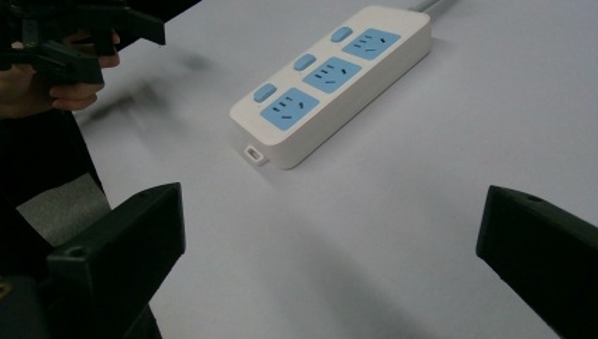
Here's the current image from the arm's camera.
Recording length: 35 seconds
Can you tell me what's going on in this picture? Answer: A power strip with three sockets lies on a pale surface, with black gripper jaws at the sides and a hand near another black device at the upper left.
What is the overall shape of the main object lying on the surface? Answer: It is a long rectangular block with rounded corners.
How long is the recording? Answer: The recording is 35 seconds long.
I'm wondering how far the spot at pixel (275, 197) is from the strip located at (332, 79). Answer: 94mm
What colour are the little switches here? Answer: Light blue.
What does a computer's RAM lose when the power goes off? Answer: Ordinary RAM loses the data it was holding when the power goes off.
